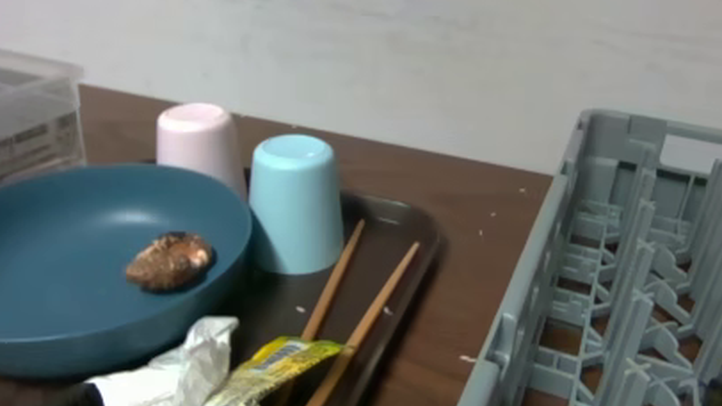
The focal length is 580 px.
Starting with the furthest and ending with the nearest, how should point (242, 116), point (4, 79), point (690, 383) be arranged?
point (242, 116) → point (4, 79) → point (690, 383)

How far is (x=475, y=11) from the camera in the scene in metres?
0.565

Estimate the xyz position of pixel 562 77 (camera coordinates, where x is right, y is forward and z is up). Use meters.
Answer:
(0.200, 0.558, 0.124)

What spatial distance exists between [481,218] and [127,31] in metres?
0.504

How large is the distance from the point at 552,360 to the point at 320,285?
164 millimetres

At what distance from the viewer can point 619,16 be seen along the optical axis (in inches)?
20.40

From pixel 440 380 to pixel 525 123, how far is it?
1.116 ft

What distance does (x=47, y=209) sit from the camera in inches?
17.13

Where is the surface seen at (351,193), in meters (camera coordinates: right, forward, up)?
(-0.007, 0.513, 0.008)

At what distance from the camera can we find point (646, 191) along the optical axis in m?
0.437

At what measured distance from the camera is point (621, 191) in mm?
484

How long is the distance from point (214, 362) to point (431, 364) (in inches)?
5.21

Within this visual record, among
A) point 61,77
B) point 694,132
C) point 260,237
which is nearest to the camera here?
point 260,237

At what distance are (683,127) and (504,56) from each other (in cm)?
18.7

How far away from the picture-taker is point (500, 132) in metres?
0.606

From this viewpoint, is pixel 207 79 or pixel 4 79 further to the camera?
pixel 207 79

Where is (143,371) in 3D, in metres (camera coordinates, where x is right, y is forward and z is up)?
(-0.104, 0.284, -0.081)

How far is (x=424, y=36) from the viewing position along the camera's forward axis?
23.46 inches

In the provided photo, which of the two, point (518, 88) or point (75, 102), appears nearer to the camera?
point (75, 102)

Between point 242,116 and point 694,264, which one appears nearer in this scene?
point 694,264

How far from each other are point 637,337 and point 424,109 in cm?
39.0

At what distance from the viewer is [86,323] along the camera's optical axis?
0.366 metres

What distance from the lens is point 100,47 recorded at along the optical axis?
763 mm
